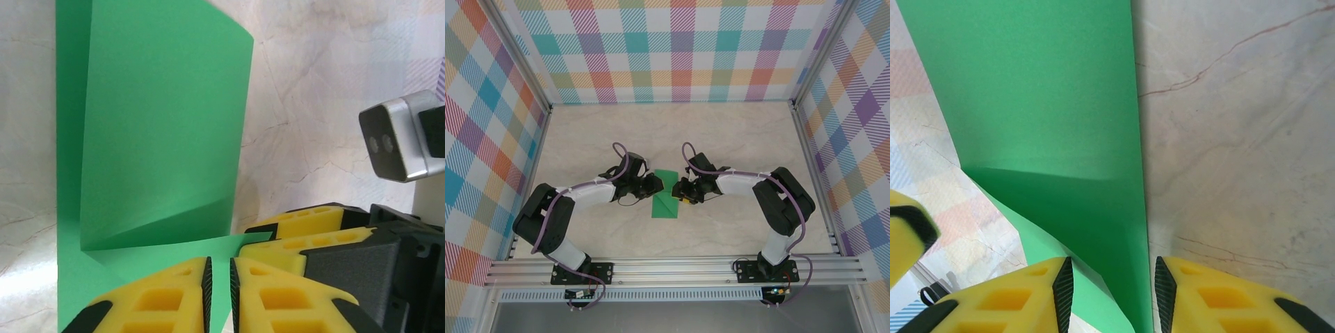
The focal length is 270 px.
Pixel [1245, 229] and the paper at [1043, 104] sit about 7.9 centimeters from each other.
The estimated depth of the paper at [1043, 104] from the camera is 10.2 centimeters.
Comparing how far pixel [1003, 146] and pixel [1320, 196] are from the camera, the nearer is pixel [1320, 196].
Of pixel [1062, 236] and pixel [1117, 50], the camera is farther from pixel [1062, 236].
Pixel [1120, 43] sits 7.6 centimeters from the camera.
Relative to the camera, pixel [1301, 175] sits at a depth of 6.2 centimeters.
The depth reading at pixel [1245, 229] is 7.6 centimeters.
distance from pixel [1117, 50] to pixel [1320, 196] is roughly 6.3 centimeters
